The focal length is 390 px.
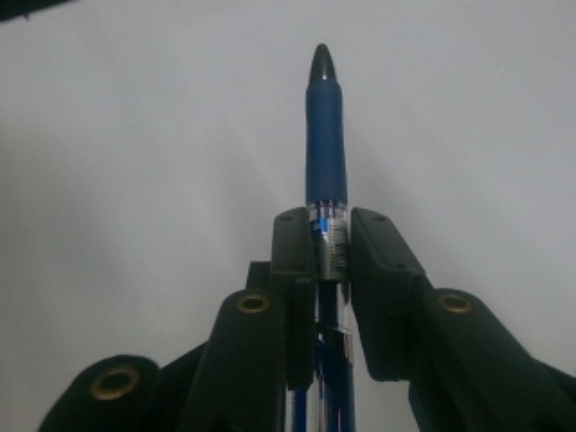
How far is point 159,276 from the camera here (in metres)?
0.16

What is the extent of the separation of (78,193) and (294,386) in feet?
0.49

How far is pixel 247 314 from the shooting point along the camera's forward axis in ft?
0.21

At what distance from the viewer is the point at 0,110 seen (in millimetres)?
201

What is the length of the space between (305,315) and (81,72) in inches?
8.06

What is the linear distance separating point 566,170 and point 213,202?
161mm

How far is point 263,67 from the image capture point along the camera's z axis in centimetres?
21.0

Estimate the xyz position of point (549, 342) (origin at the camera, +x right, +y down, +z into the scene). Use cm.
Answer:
(9.8, 4.7, 14.5)

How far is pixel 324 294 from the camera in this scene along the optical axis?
0.09 meters

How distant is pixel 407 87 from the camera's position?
7.94 inches

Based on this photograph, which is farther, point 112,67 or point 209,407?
point 112,67

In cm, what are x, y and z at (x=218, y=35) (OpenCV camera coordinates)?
(-3.9, -10.3, 22.2)

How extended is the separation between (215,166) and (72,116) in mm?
82

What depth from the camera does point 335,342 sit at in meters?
0.08

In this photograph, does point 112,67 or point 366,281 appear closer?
point 366,281

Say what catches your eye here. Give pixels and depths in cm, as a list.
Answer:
- blue plastic pen [324, 143]: 9.6 cm

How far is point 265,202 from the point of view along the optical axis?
0.573 ft
